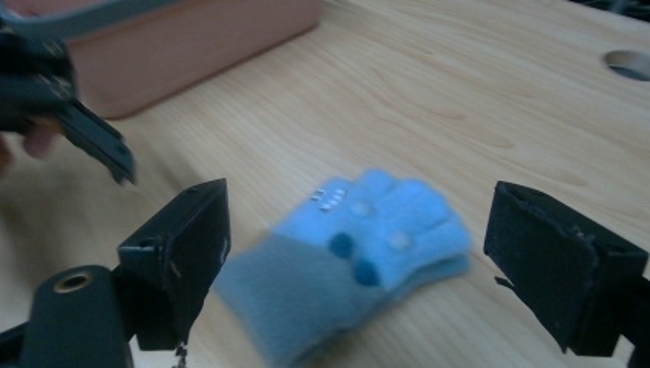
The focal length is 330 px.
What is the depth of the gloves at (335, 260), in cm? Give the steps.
Physical size ~ 13.1 cm
Endpoints: (237, 315), (443, 200)
Size in pixels = sqrt((443 - 237)**2 + (315 - 200)**2) = 236 px
Depth = focal length * physical size / size in pixels = 330 * 13.1 / 236 = 18.3 cm
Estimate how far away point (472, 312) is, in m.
0.172
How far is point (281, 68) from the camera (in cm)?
31.7
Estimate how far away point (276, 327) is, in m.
0.156
